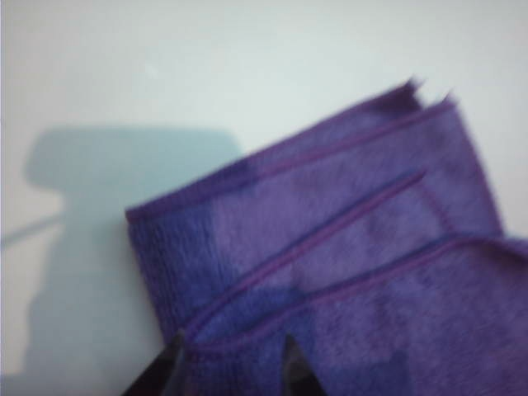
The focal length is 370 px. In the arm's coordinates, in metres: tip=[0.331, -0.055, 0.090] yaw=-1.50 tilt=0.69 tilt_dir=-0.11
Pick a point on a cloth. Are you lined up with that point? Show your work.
Cloth: at (346, 247)
Going straight down, the gripper lands at: (228, 322)
Offset right in the image ~ 0.049 m
Offset up in the image ~ 0.029 m
Image right, in the arm's axes = (cos(yaw), sin(yaw)) = (cos(-1.50), sin(-1.50)) = (0.071, -0.997)
Image up, in the arm's axes = (-sin(yaw), cos(yaw)) = (0.997, 0.071)
Move = offset right * image right + offset up * image up = 0.049 * (0.071, -0.997) + 0.029 * (0.997, 0.071) = (0.032, -0.047) m
New position = tip + move = (0.331, -0.055) + (0.032, -0.047) = (0.363, -0.102) m
Length of the move = sqrt(0.032**2 + (-0.047)**2) = 0.057 m
Lined up (within 0.02 m)? 0.057 >= 0.02, so no
